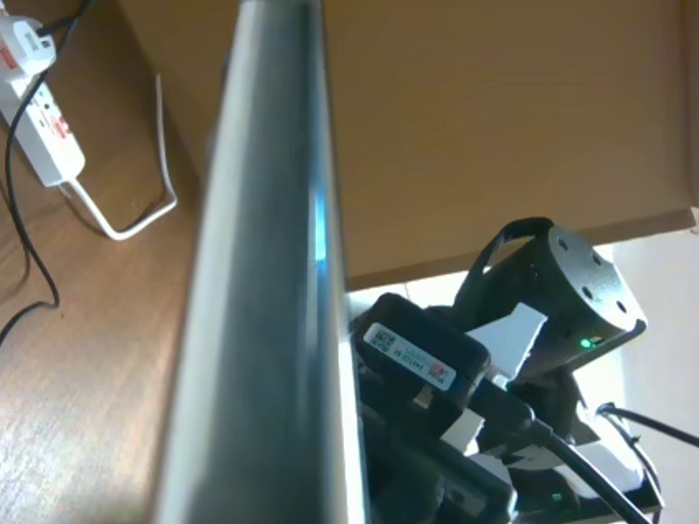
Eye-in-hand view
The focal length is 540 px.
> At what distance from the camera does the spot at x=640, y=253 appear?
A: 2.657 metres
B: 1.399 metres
A
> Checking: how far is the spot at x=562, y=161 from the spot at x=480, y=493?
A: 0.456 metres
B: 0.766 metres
B
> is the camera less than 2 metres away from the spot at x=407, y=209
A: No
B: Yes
B
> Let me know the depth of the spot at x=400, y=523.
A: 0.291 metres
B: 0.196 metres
B
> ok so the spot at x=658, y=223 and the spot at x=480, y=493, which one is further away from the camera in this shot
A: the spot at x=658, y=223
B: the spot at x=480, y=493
A
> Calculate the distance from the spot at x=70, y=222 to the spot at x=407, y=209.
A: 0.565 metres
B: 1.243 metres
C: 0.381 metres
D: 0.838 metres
A
